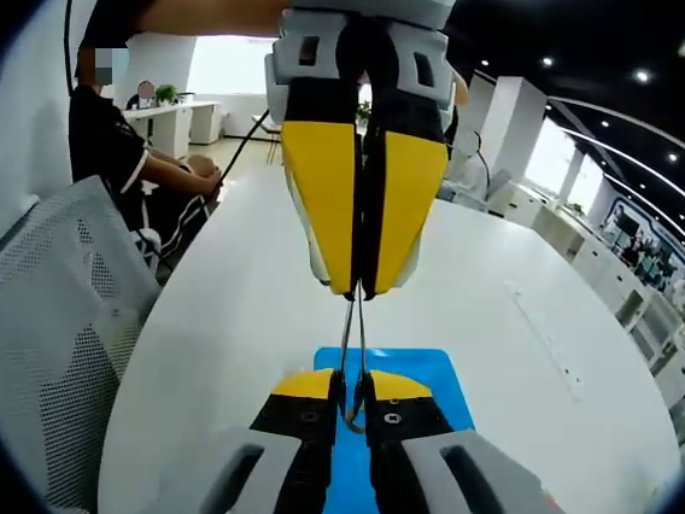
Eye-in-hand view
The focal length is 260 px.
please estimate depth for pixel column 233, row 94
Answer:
3468 millimeters
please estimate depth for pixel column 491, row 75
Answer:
3202 millimeters
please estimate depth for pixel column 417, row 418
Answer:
69 millimeters
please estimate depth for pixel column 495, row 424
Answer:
197 millimeters
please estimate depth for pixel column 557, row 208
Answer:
2269 millimeters
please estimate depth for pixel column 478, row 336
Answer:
312 millimeters
